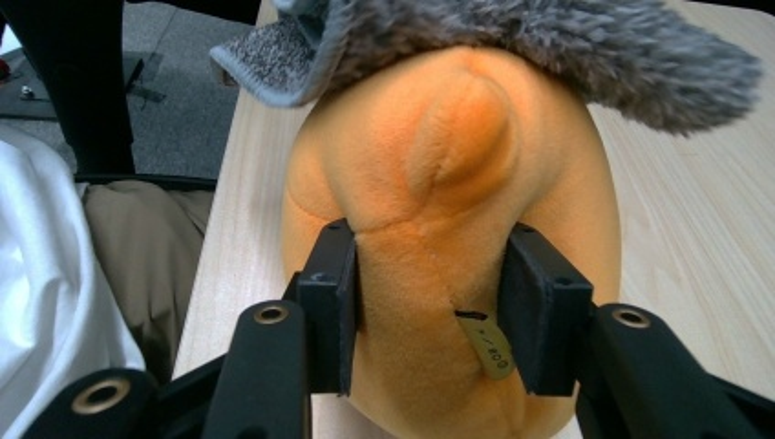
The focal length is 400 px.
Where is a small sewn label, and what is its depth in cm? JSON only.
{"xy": [488, 339], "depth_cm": 8.7}
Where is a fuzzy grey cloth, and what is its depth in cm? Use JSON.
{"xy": [647, 66], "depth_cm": 10.0}
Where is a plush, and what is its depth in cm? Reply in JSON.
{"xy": [448, 147], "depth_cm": 7.6}
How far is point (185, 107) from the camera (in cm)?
118.2
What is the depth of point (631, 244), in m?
0.237
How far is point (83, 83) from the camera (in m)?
0.367
